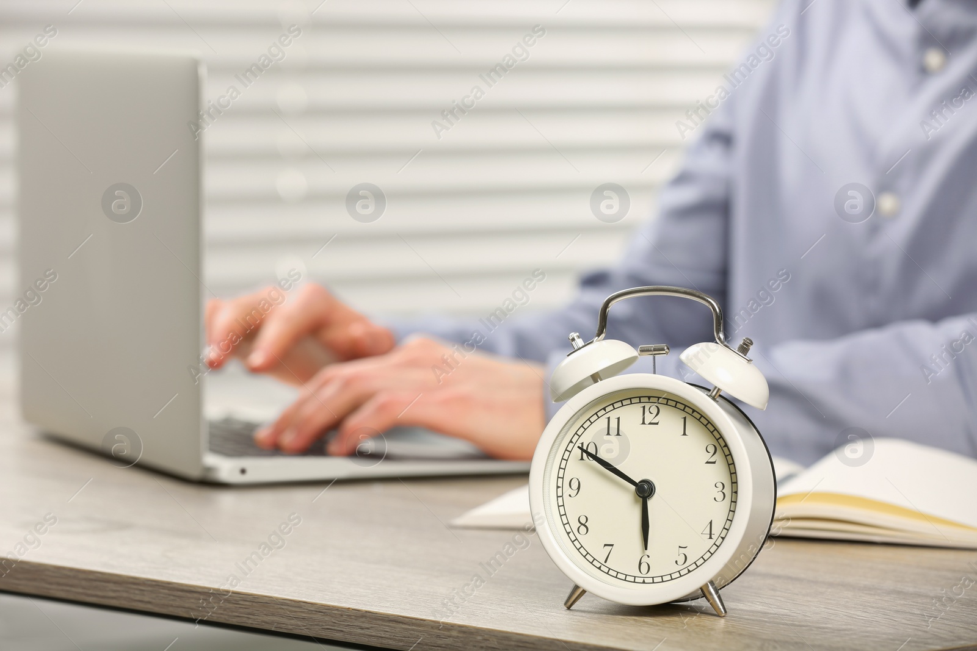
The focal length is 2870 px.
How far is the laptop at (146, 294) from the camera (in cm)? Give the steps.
Edges: (20, 75), (527, 468)
True size ~ 32.9 cm
Size in the image = sqrt((527 - 20)**2 + (468 - 75)**2) = 641 px
Depth = focal length * true size / size in the image = 2870 * 32.9 / 641 = 147.3 cm
